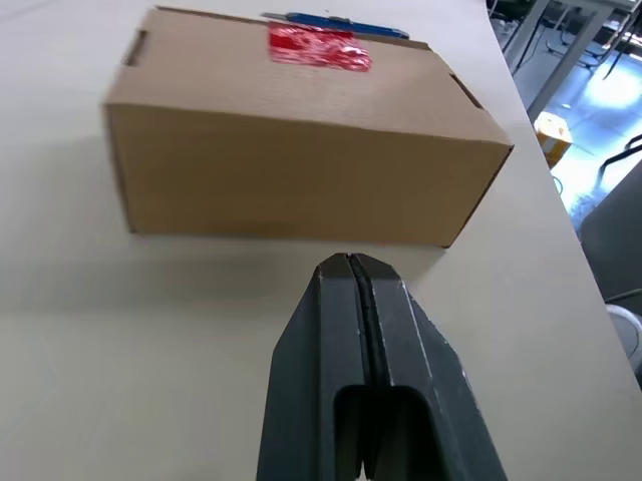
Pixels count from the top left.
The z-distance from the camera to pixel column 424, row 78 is 20.9 centimetres.
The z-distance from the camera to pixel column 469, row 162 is 17.4 centimetres.
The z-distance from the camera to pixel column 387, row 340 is 6.2 centimetres.
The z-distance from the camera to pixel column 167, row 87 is 15.0 centimetres.
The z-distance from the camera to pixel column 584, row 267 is 23.7 centimetres.
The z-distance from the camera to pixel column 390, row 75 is 20.3 centimetres.
